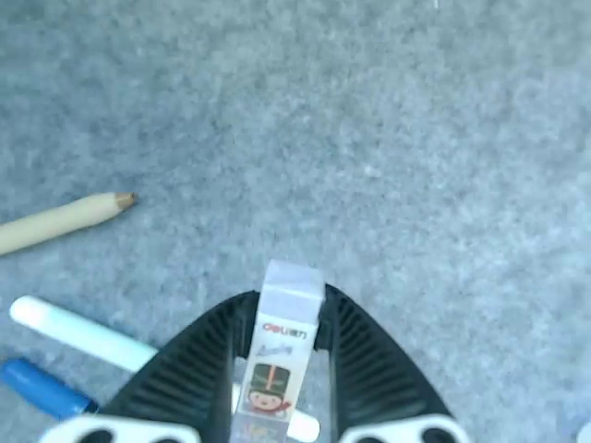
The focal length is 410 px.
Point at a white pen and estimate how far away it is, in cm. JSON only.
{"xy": [83, 335], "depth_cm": 17.3}
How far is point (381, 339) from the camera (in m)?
0.102
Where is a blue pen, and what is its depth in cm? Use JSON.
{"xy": [41, 388], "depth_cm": 18.5}
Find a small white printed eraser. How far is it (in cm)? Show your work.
Position in the image: (278, 356)
Edge pixels: (249, 350), (308, 363)
Apparent span = √((308 - 249)² + (363 - 350)²) = 60 px
Real span ≈ 1.6 cm
Depth = focal length × real span / apparent span = 410 × 1.6 / 60 = 10.9 cm
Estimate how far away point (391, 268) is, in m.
0.164
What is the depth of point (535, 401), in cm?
17.8
